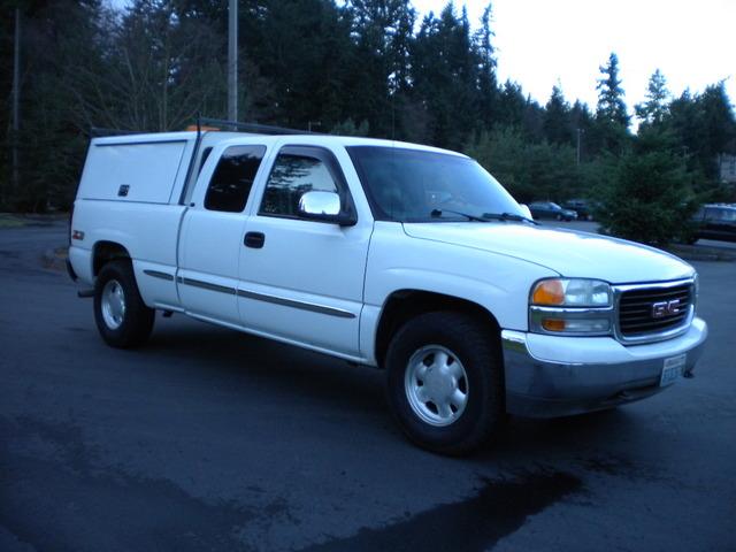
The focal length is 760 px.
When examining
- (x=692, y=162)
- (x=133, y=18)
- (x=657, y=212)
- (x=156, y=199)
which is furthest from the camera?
(x=692, y=162)

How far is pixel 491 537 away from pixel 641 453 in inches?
70.1

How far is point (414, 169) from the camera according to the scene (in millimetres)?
5641

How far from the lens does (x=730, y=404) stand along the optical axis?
6227 millimetres

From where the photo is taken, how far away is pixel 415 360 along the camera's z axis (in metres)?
4.82

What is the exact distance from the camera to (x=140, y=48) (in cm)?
1848

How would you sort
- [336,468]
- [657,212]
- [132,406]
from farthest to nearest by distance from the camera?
[657,212] → [132,406] → [336,468]

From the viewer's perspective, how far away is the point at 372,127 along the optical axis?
5734 centimetres

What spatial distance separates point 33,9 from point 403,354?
50.8 metres

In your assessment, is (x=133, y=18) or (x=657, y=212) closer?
(x=133, y=18)

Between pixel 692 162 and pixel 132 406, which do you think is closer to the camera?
pixel 132 406

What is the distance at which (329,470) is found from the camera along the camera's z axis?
445 cm

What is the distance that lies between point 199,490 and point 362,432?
1402mm

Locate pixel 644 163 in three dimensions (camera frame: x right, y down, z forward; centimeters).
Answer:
(856, -347, 2362)

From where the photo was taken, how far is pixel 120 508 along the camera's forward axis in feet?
12.6

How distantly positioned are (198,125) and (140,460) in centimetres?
325

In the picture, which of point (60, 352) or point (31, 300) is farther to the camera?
point (31, 300)

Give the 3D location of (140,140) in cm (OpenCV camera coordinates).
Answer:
(-218, -130, 732)

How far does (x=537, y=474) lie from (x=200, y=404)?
2.56 meters

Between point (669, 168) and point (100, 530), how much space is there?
76.7ft

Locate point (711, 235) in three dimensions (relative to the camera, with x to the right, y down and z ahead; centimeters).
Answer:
(1367, -163, 3041)

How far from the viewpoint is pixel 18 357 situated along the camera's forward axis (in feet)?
22.9

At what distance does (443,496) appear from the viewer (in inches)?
163
